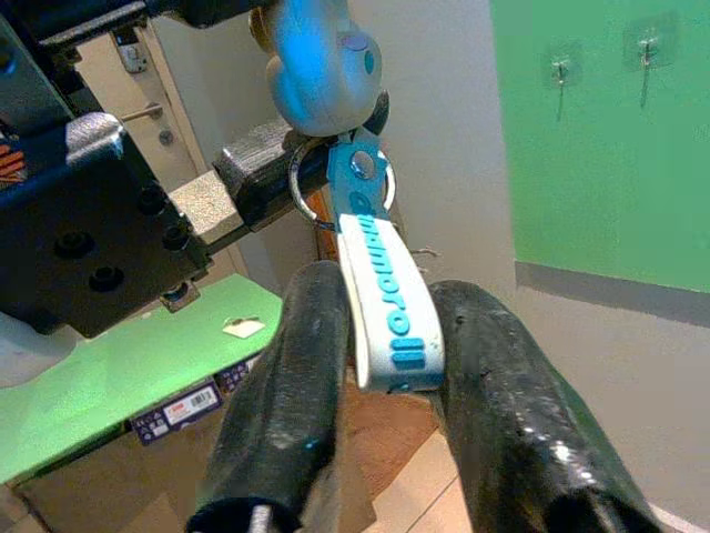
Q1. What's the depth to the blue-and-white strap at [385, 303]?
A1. About 0.082 meters

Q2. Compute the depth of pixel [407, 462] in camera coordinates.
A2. About 1.079 meters

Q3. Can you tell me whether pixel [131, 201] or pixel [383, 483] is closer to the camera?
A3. Pixel [131, 201]

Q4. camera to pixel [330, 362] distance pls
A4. About 0.066 meters

